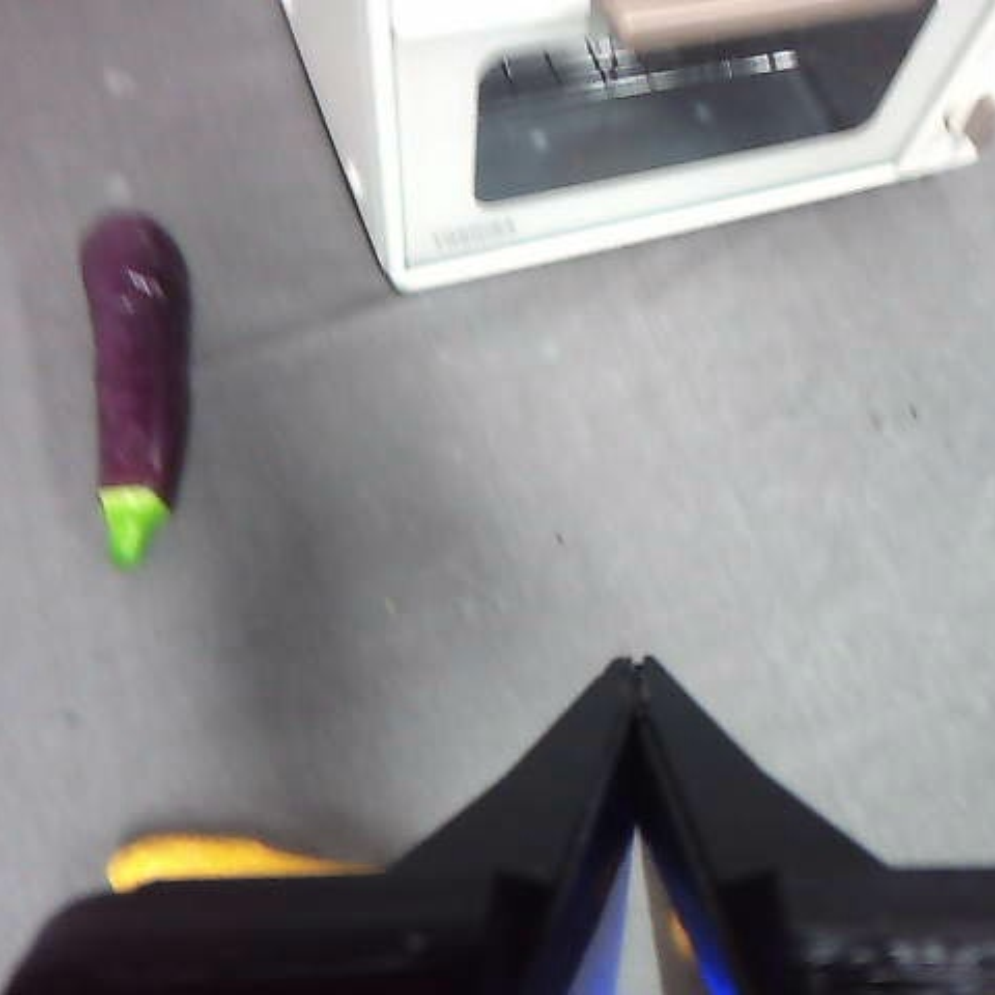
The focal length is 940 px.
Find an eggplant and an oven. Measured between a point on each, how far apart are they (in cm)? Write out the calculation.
Eggplant: pixel (137, 372), depth ≈ 42.6 cm
Oven: pixel (662, 125), depth ≈ 47.4 cm
Difference across the image ≈ 27.1 cm
Depth difference = 47.4 − 42.6 = 4.8 cm
Distance = √(difference across the image² + depth difference²) = √(27.1² + 4.8²) = 27.5 cm
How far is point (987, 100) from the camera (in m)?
0.505
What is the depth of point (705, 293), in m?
0.537
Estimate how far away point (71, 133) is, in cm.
51.1
